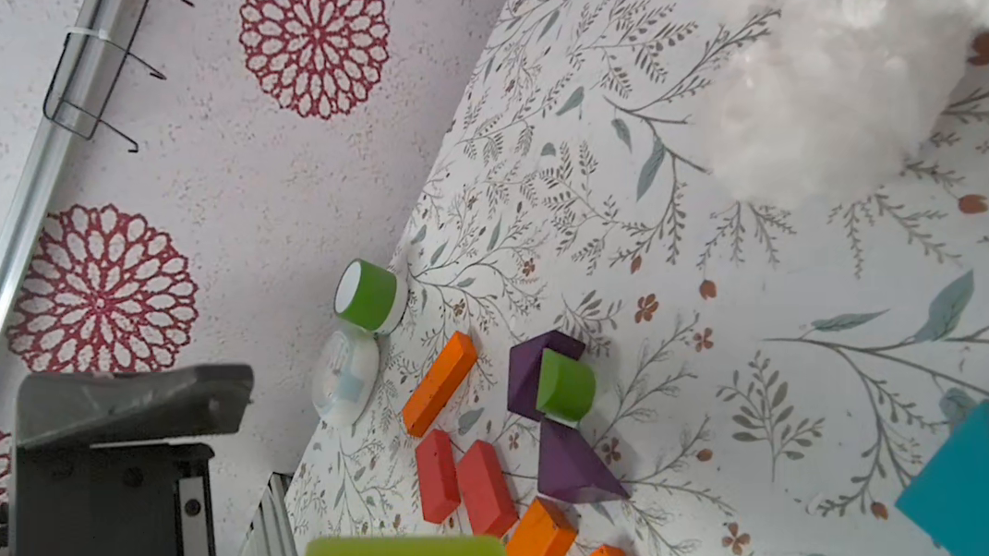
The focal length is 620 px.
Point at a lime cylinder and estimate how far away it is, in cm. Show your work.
Position in the image: (368, 295)
Edges: (338, 286), (403, 309)
Size in pixels = √((403 − 338)² + (309 − 286)²) = 69 px
Real size ≈ 7.1 cm
Distance from the camera = focal length × real size ÷ size in pixels = 620 × 7.1 ÷ 69 = 63.8 cm
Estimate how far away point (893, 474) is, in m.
0.231
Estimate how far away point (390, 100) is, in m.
0.741
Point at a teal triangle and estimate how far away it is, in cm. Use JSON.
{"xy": [971, 499], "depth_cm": 18.7}
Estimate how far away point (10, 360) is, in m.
0.694
